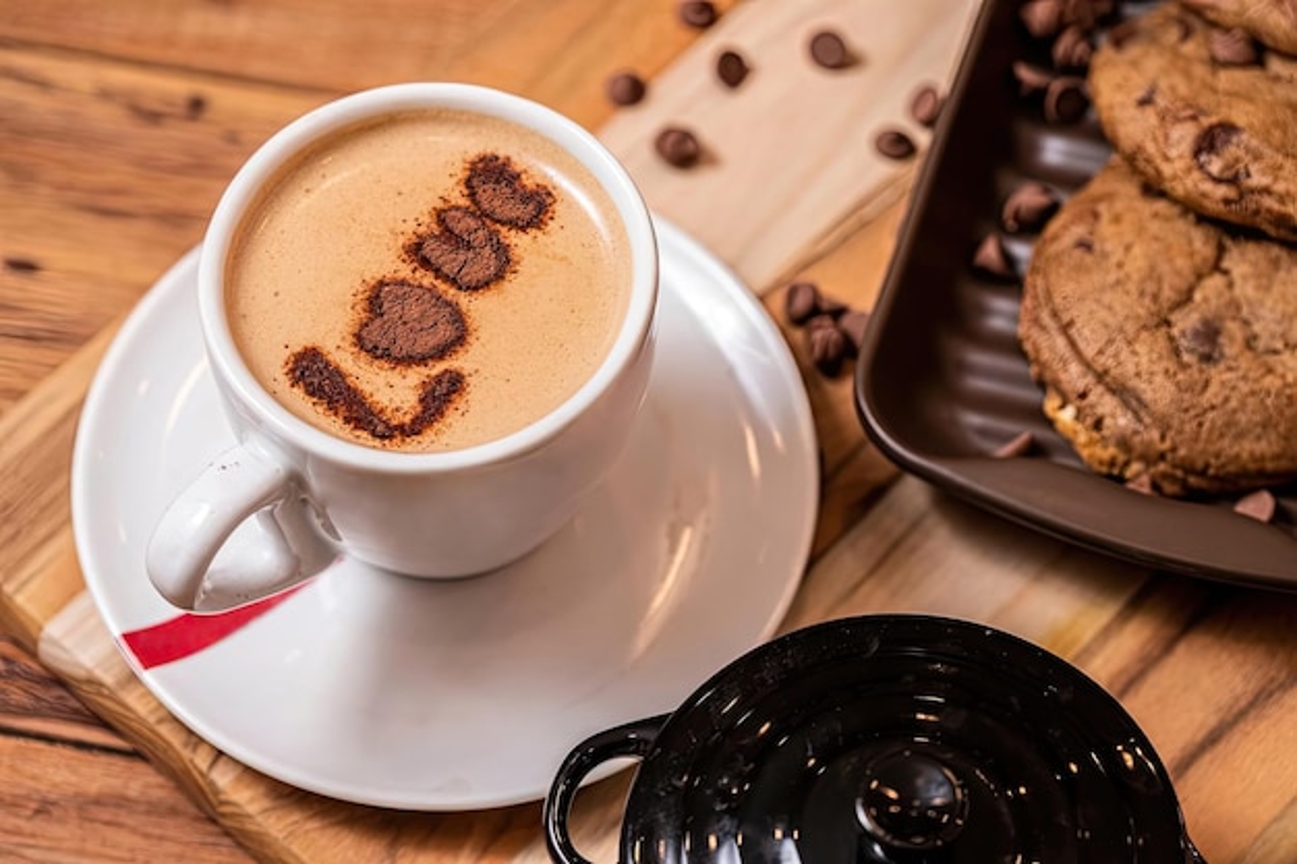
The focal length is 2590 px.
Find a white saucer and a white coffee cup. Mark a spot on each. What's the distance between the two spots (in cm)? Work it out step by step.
White saucer: at (502, 630), depth ≈ 52.7 cm
White coffee cup: at (369, 485), depth ≈ 47.5 cm
Offset in the image plane ≈ 3.7 cm
Depth offset = 52.7 - 47.5 = 5.2 cm
Distance = √(offset in the image plane² + depth offset²) = √(3.7² + 5.2²) = 6.4 cm
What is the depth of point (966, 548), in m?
0.556
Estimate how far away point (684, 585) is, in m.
0.533
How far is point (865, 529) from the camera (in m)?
0.558
